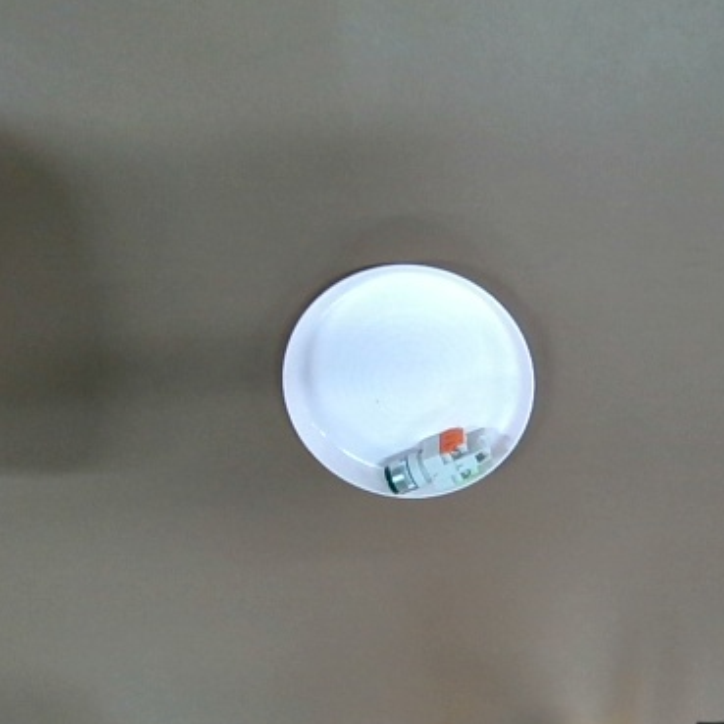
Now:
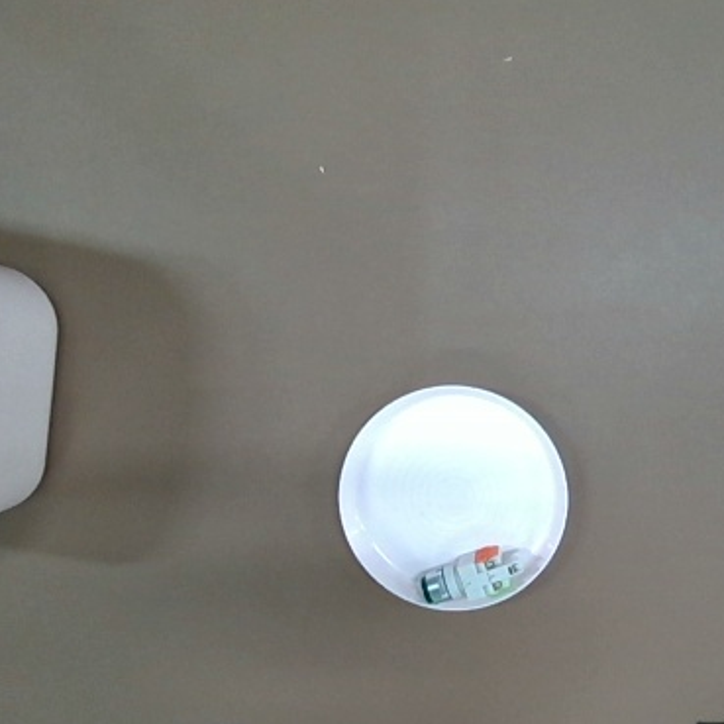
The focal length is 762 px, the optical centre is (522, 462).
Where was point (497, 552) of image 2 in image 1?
[462, 436]
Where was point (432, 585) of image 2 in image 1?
[397, 476]
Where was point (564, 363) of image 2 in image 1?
[522, 226]
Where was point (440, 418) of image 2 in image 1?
[386, 299]
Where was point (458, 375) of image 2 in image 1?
[401, 248]
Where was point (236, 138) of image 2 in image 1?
out of view
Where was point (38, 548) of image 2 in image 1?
out of view
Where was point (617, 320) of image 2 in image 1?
[581, 171]
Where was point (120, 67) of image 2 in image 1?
out of view
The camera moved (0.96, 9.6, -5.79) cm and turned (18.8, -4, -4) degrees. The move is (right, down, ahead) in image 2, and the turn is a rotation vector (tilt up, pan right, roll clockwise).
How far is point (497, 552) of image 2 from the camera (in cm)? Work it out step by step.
Same point in image 1: (462, 436)
Lens distortion: small
Corrected for the turn = (462, 436) rotated by (-18.8, 4, 4) degrees = (507, 690)
Parallax in y = 690 − 552 = 138 px
Pixels from centre = 690 − 462 = 228 px
Depth = (focal length × move down − pixels from centre × move ahead) / parallax = (762 × 9.6 − 228 × (-5.79)) / 138 = (7315.2 − (-1320.12)) / 138 = 8635.32 / 138 = 62.6 cm
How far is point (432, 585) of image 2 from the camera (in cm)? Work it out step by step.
Same point in image 1: (397, 476)
Lens distortion: small
Corrected for the turn = (397, 476) rotated by (-18.8, 4, 4) degrees = (436, 728)
Parallax in y = 728 − 585 = 143 px
Pixels from centre = 728 − 462 = 266 px
Depth = (focal length × move down − pixels from centre × move ahead) / parallax = (762 × 9.6 − 266 × (-5.79)) / 143 = (7315.2 − (-1540.14)) / 143 = 8855.34 / 143 = 61.9 cm
